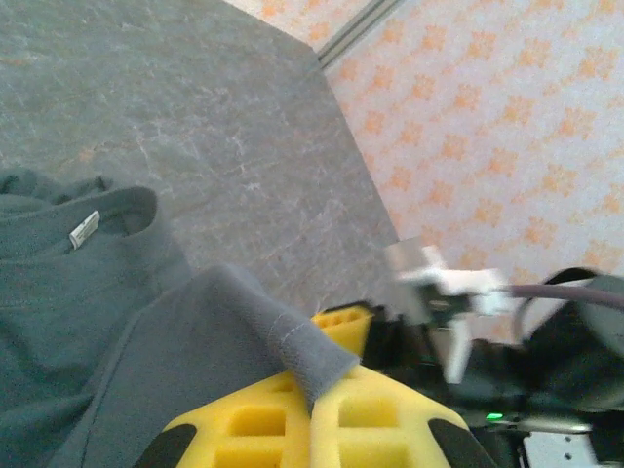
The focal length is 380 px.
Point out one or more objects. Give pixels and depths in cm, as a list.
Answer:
- grey fabric (88, 331): 23.9 cm
- small white tag (84, 229): 24.3 cm

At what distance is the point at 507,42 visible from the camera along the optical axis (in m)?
0.676

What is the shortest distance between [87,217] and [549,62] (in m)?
0.733

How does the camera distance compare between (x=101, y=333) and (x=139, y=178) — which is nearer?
(x=101, y=333)

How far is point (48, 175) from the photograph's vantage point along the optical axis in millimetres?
319

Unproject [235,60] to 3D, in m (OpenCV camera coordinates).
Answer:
(-0.114, -0.275, 0.603)

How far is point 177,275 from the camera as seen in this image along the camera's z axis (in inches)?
11.36

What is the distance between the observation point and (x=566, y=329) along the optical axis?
0.207 m

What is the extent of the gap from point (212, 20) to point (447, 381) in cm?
61.4

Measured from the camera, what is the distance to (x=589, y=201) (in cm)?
62.2

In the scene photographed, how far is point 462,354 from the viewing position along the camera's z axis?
0.747ft

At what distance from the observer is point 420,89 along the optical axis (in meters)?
0.777

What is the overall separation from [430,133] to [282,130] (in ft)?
1.079

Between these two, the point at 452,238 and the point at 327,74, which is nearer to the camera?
the point at 452,238

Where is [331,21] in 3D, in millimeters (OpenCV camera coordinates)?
(51, -454, 812)

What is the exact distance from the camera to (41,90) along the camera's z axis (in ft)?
1.136

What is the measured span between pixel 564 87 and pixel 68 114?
71.8 centimetres
